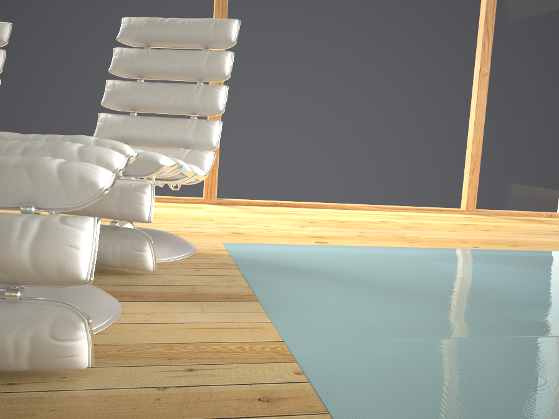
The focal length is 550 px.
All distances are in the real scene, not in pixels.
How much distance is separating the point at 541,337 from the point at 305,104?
8.12 feet

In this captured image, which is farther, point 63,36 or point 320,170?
point 320,170

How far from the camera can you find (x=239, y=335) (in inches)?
51.3

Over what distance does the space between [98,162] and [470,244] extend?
2082 millimetres

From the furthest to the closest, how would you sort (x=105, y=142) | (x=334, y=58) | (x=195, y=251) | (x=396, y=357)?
(x=334, y=58), (x=195, y=251), (x=105, y=142), (x=396, y=357)

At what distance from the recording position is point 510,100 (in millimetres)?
3988

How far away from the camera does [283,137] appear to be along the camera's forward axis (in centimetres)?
365

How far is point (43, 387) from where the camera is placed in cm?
98

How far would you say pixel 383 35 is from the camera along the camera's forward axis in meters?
3.70

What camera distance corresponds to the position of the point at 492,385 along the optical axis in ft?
3.74

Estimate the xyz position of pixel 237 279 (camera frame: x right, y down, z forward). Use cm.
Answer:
(-14, 23, 180)

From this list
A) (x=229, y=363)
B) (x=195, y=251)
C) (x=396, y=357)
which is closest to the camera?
(x=229, y=363)

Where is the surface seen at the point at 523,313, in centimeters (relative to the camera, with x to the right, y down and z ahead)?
(72, 30, 165)

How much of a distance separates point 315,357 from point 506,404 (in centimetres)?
38

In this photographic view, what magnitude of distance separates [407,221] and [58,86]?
2.28 metres

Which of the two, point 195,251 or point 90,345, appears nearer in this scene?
point 90,345

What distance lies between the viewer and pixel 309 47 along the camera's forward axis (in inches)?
142

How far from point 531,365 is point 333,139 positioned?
2609 millimetres

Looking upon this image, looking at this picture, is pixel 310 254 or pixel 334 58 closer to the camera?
pixel 310 254

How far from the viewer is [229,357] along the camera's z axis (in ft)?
3.85

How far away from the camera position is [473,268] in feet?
7.30

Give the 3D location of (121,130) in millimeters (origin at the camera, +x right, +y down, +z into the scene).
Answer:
(-663, -333, 2297)

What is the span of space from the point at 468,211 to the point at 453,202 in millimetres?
132
